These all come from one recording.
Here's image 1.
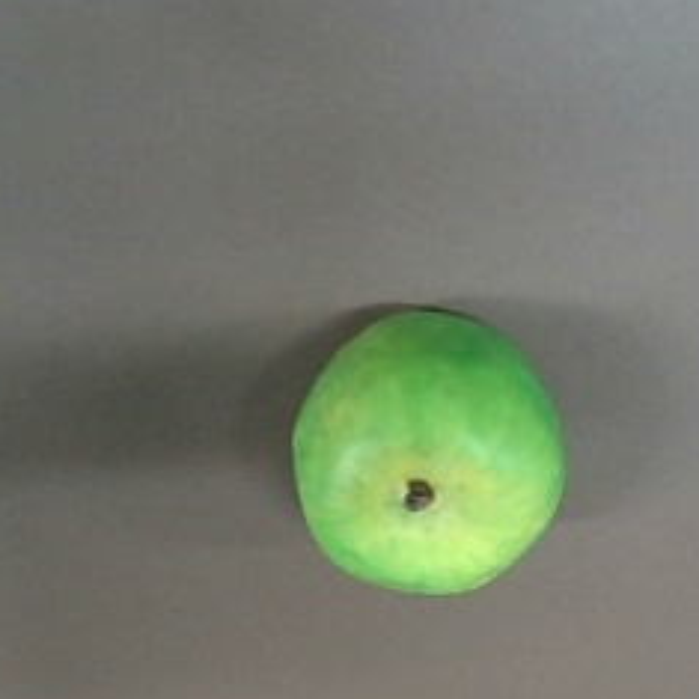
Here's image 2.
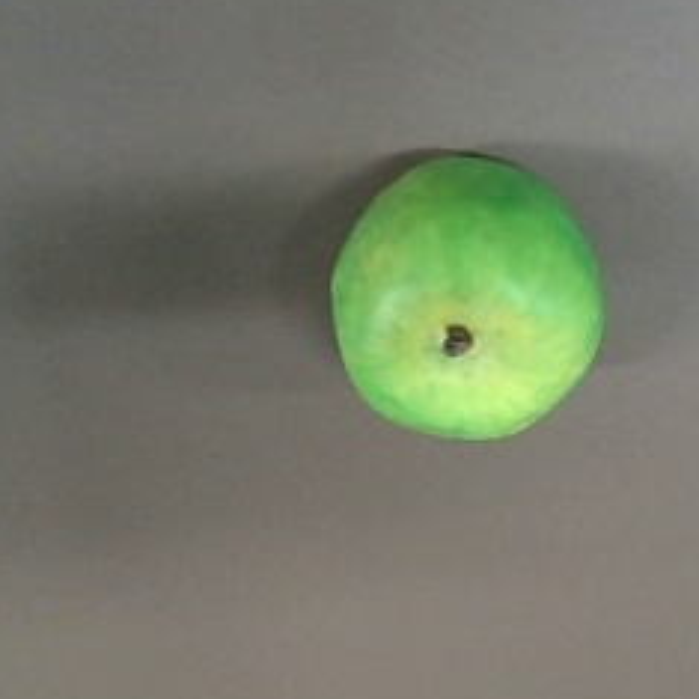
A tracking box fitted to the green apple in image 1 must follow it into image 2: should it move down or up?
up
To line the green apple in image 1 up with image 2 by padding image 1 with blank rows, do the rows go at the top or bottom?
bottom
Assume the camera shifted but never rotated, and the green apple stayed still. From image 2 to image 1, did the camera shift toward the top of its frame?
yes
